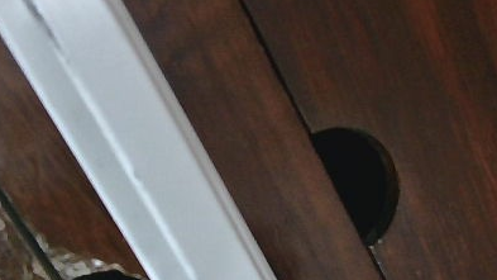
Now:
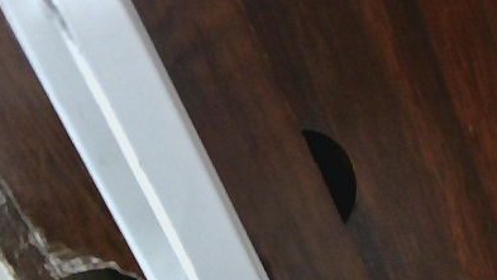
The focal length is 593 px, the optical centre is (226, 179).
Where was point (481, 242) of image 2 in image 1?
out of view
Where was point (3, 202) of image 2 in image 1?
[1, 227]
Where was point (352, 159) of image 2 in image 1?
[394, 157]
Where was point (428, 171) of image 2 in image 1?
[477, 167]
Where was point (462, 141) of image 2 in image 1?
out of view
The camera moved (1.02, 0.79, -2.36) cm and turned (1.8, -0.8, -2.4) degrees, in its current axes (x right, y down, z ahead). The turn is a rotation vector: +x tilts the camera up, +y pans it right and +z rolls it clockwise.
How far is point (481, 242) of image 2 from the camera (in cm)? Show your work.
Same point in image 1: out of view, so can't triangulate
Estimated depth ≈ 21.2 cm
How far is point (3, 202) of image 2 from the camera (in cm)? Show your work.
Same point in image 1: (1, 227)
Lens distortion: small
With the camera's turn undone = (1, 227) rotated by (-1.8, 0.8, 2.4) degrees = (8, 236)
Parallax in y = 236 - 202 = 34 px
Pixels from centre = 236 - 179 = 57 px
Depth = (focal length * move down - pixels from centre * move ahead) / parallax = (593 * 0.79 - 57 * (-2.36)) / 34 = (468.47 - (-134.52)) / 34 = 602.99 / 34 = 17.7 cm
